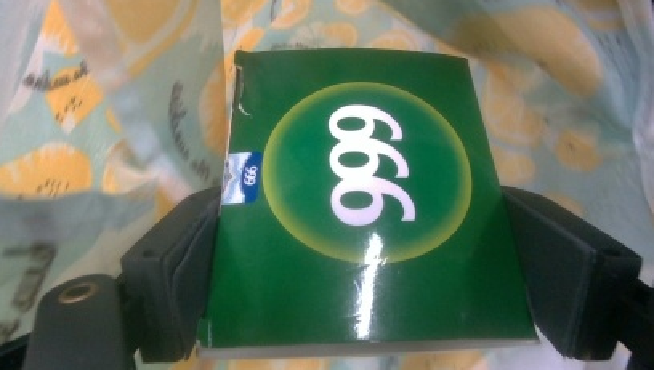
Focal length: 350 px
Operator: Tell me how far into the scene the green box seen at <364, 209> sits, measured from the camera.
Robot: 3.0 inches.
Operator: Tell me how far into the scene the spot at pixel <423, 60> sits, measured from the camera.
Robot: 3.8 inches.
Operator: Tell me how far into the scene the spot at pixel <281, 295> sits, measured from the camera.
Robot: 2.8 inches.
Operator: Tell me how far into the scene the spot at pixel <391, 193> sits, measured from the camera.
Robot: 3.1 inches.
Operator: Tell me how far into the scene the spot at pixel <322, 168> sits, measured from the camera.
Robot: 3.2 inches.
Operator: Tell me how far into the scene the spot at pixel <480, 325> sits, measured from the camera.
Robot: 2.8 inches.
